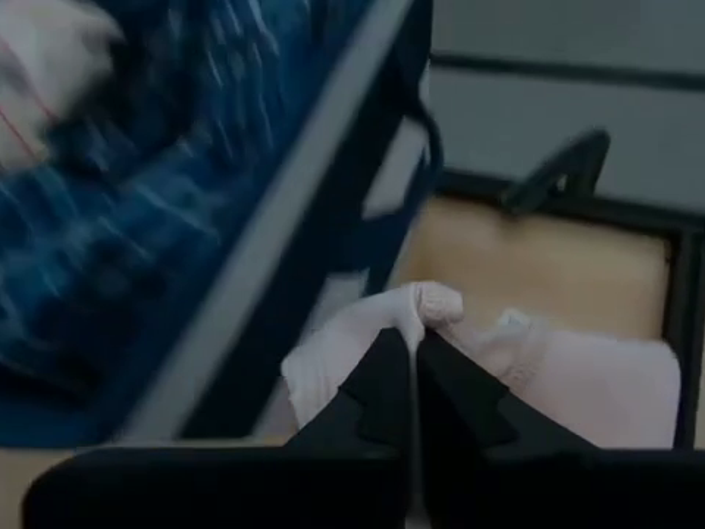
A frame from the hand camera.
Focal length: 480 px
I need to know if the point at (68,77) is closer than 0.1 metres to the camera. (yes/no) no
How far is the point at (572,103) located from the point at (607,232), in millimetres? Roughly 1341 millimetres in a straight line.
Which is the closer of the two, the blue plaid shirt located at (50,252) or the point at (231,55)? That's the blue plaid shirt located at (50,252).
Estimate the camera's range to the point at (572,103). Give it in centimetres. Looks like 152.1 centimetres.
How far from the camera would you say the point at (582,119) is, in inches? I'd say 58.5 inches.
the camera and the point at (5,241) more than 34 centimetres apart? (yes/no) no
